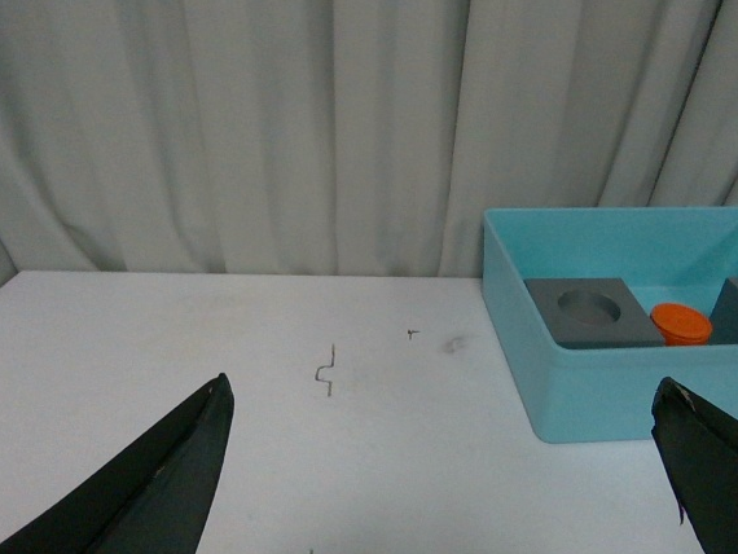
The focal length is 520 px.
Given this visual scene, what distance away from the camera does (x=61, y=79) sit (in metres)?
0.499

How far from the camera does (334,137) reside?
525 mm

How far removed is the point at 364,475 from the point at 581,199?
374 mm

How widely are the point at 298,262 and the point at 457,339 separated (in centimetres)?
21.3

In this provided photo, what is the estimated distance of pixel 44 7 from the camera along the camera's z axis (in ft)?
1.507

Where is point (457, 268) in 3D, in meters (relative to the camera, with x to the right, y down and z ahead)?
(0.105, -0.010, 0.608)

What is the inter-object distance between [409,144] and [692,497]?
1.526 feet

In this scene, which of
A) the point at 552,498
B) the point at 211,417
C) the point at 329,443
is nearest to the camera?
the point at 211,417

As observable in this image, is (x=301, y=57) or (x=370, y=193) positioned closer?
(x=301, y=57)

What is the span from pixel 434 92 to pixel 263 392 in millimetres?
320

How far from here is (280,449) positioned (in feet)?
1.347

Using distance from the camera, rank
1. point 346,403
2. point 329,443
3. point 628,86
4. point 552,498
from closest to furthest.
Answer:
point 552,498
point 329,443
point 346,403
point 628,86

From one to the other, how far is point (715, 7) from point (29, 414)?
697mm

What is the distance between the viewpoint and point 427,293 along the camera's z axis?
1.940ft

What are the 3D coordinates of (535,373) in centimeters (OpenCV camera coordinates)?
(13.0, 7.6, 40.1)

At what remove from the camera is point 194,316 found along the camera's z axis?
560 mm

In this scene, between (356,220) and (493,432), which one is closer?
(493,432)

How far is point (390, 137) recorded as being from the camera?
0.515m

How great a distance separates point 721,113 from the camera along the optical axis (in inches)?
19.20

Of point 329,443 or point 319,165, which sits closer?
point 329,443

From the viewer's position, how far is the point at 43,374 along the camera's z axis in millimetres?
491

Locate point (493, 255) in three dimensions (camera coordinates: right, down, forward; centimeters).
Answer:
(12.3, -2.1, 50.6)

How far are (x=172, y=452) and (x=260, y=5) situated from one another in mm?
457
